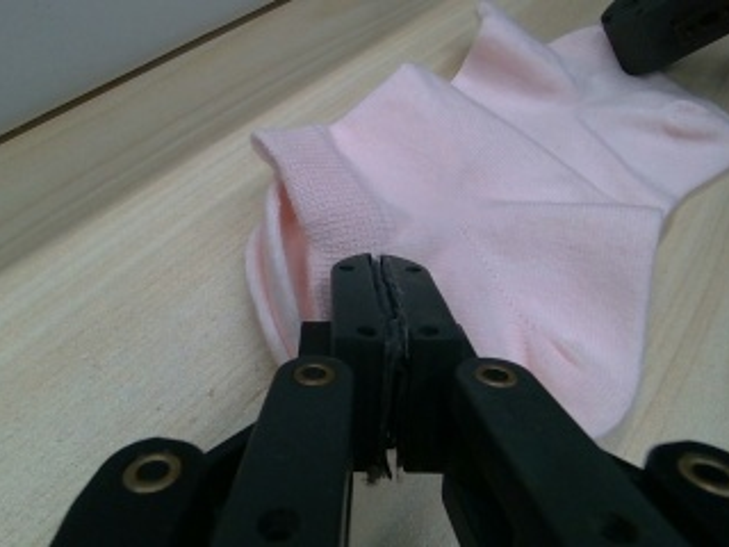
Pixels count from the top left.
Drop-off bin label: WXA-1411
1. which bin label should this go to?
Bin WXA-1411
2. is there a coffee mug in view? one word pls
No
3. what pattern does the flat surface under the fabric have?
Light wood grain
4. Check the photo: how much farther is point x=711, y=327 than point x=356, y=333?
About 2.6 inches.
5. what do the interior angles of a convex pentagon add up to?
They add up to 540 degrees.
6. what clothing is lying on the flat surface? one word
Socks
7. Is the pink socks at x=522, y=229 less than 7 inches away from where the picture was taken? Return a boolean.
true
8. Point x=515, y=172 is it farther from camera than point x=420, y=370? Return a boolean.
true
